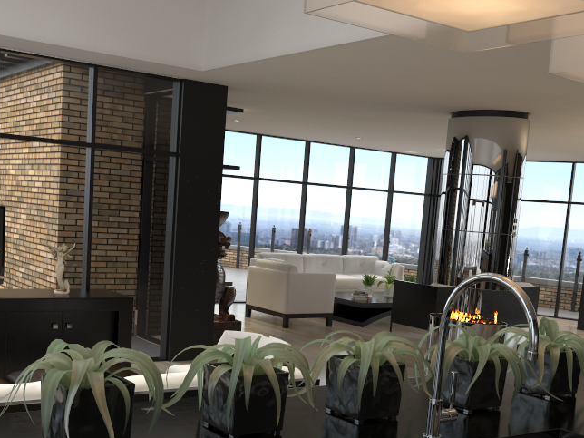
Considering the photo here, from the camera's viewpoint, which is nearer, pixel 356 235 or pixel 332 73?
pixel 332 73

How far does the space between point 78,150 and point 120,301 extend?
4.92ft

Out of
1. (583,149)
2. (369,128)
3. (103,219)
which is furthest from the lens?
(583,149)

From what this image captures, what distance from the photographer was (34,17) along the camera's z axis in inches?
252

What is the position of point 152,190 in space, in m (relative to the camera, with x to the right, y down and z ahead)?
(-1.34, -0.26, 7.77)

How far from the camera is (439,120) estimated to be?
962cm

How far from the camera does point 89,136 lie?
7.38m

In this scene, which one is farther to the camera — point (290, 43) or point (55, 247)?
point (55, 247)

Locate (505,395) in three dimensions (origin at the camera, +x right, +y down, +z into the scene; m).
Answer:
(0.66, 0.55, 2.45)

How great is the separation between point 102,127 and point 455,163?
3.69m

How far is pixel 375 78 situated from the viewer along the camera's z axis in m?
7.03

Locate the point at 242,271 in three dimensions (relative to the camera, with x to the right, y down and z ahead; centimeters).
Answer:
(-81, 86, 1313)

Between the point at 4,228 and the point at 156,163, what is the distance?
5.77 ft

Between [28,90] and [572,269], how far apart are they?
10269 millimetres

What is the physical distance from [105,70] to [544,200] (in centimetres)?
932

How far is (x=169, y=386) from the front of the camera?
3556 millimetres

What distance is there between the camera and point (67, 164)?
727cm

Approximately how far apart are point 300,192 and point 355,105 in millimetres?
4954

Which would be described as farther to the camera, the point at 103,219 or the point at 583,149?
the point at 583,149

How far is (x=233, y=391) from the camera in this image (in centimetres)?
171

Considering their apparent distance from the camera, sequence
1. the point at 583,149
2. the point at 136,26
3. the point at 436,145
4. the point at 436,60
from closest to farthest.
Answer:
the point at 436,60
the point at 136,26
the point at 583,149
the point at 436,145

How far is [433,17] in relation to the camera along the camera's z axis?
200cm

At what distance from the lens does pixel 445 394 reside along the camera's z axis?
226 centimetres
